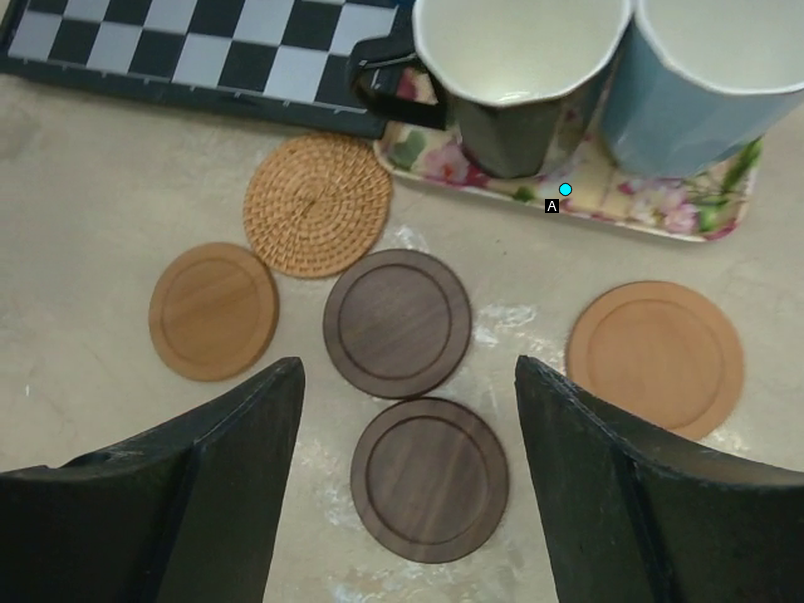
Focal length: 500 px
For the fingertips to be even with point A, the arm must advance 159 mm.
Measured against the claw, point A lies right.
